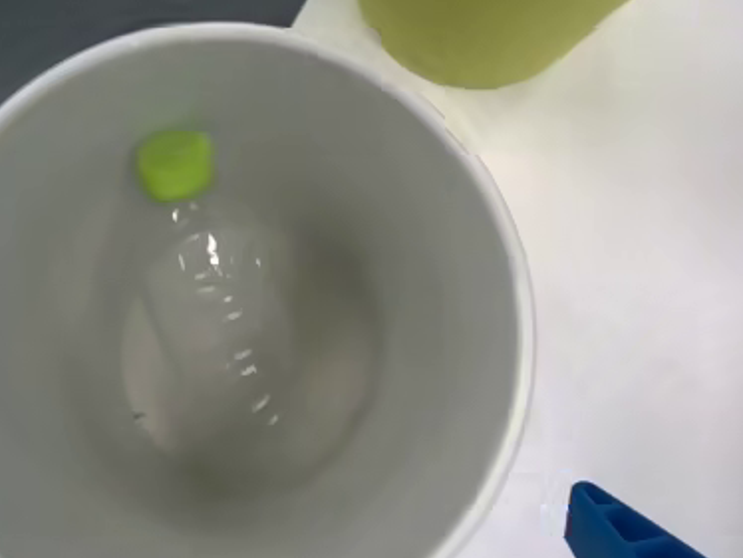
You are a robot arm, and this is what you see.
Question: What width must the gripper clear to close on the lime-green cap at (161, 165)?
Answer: Around 3.1 centimeters across.

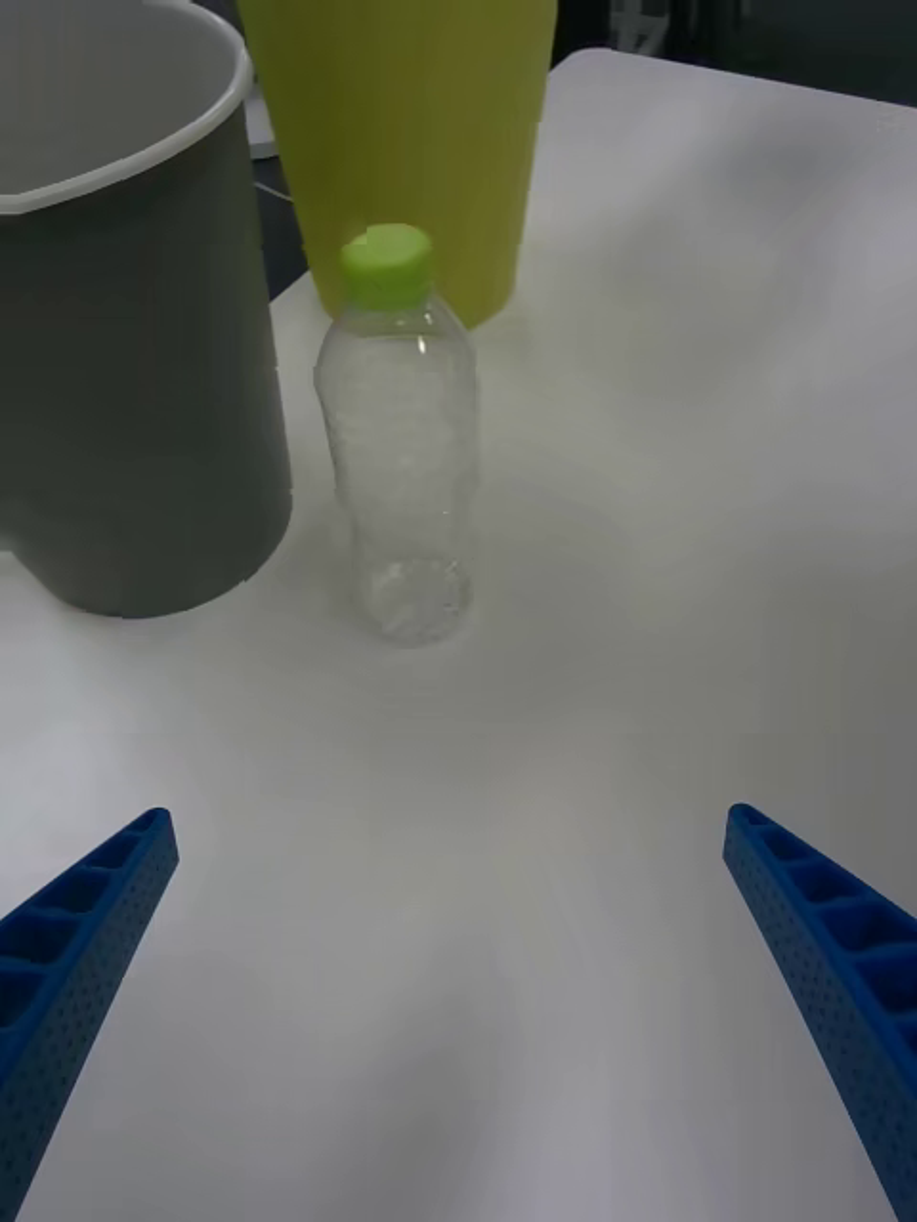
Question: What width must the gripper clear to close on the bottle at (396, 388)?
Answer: Around 5.8 centimeters across.

